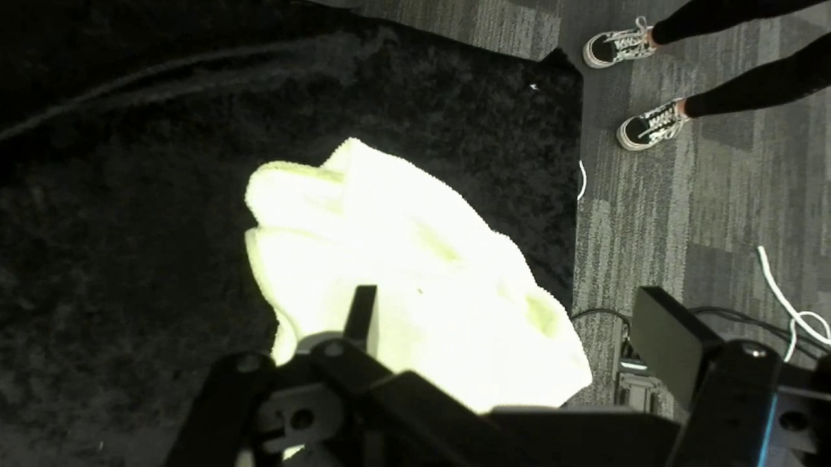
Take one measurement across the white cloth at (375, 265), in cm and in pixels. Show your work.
True size ≈ 15.6 cm
Edge pixels: (246, 234), (565, 311)
Apparent size = √((565 - 246)² + (311 - 234)²) = 328 px
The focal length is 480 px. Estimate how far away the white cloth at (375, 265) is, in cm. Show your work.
Depth = focal length · true size / apparent size = 480 · 15.6 / 328 = 22.8 cm
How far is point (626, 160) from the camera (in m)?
1.30
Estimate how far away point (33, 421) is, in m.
0.23
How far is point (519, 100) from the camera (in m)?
0.30
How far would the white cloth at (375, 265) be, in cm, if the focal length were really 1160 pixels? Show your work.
Depth = focal length · true size / apparent size = 1160 · 15.6 / 328 = 55.2 cm
